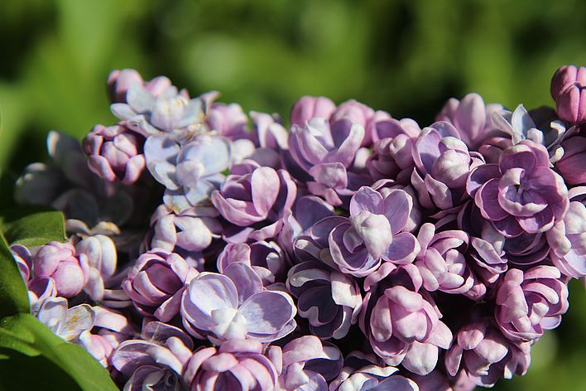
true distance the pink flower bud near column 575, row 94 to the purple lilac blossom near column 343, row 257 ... 5 cm
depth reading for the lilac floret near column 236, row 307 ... 19 cm
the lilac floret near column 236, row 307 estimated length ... 2 cm
